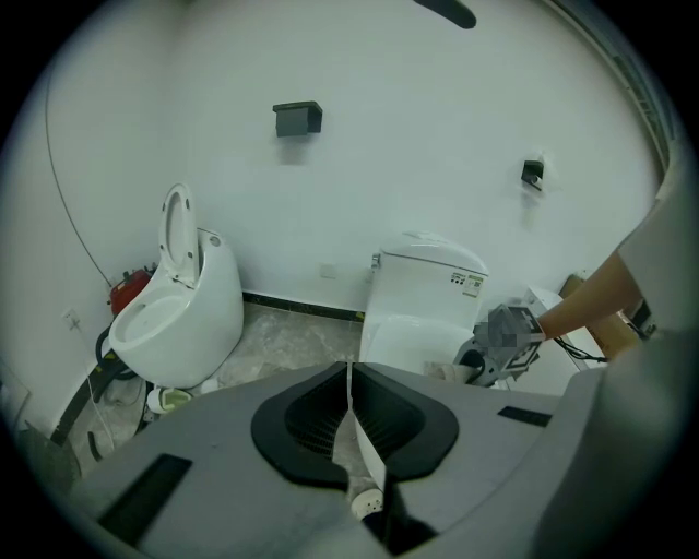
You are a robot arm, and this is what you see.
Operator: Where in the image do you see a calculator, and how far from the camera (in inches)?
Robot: No calculator in this image.
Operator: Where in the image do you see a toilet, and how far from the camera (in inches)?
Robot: (x=425, y=306), 21.2 inches
